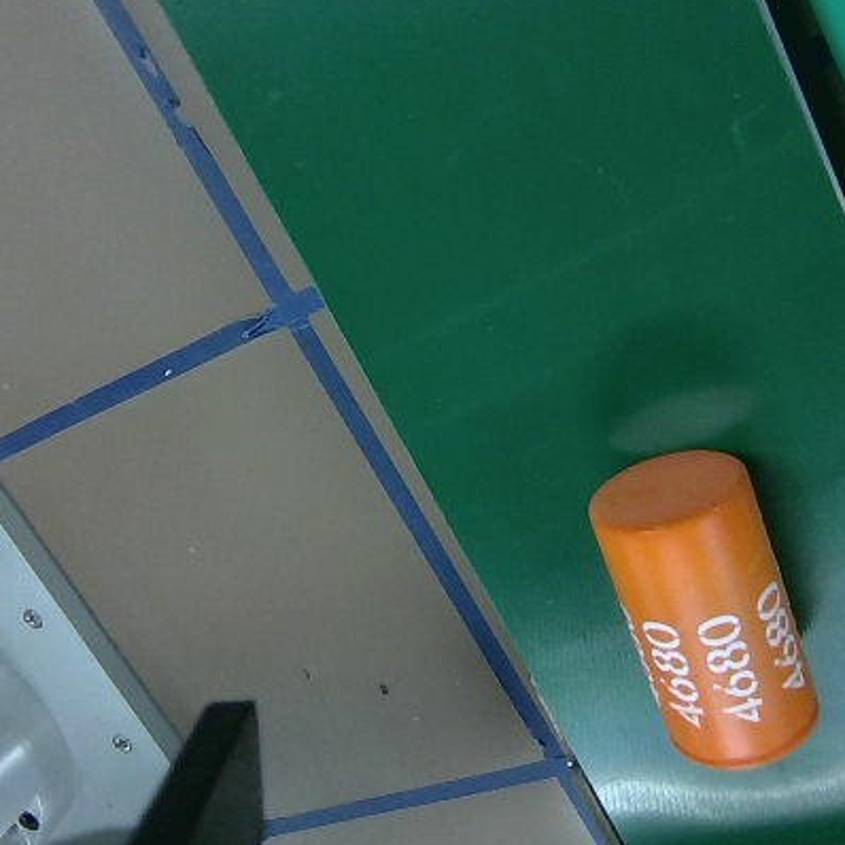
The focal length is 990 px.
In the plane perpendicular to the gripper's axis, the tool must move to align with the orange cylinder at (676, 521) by 4 cm right and 0 cm up.
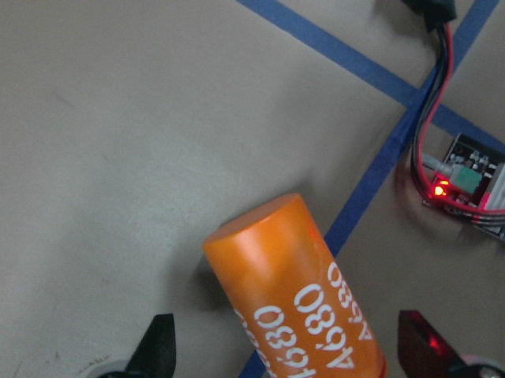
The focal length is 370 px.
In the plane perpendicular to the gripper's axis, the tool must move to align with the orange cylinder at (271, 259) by 1 cm left and 4 cm up.
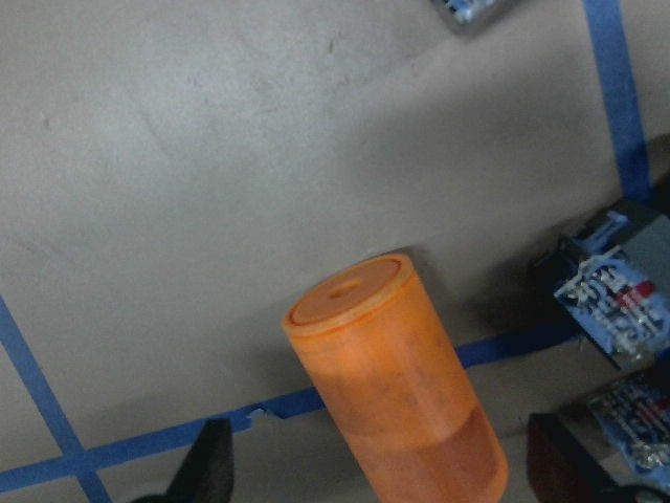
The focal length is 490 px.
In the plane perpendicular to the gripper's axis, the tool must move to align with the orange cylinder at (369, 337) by 0 cm left and 4 cm up.
